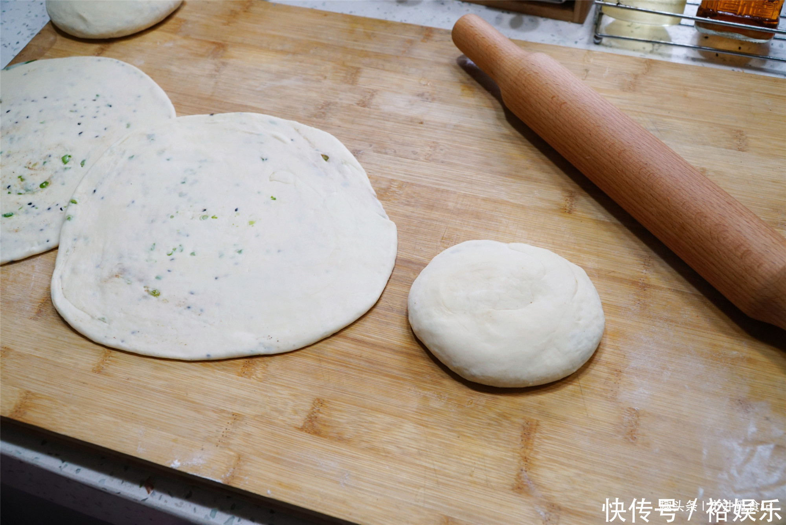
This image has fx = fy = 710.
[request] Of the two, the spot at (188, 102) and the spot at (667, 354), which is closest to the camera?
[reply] The spot at (667, 354)
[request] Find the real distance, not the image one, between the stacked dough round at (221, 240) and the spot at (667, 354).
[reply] About 0.282 m
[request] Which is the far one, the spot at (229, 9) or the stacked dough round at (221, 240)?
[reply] The spot at (229, 9)
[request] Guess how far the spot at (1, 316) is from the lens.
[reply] About 0.457 m
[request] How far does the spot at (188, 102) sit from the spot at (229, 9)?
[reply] About 0.117 m
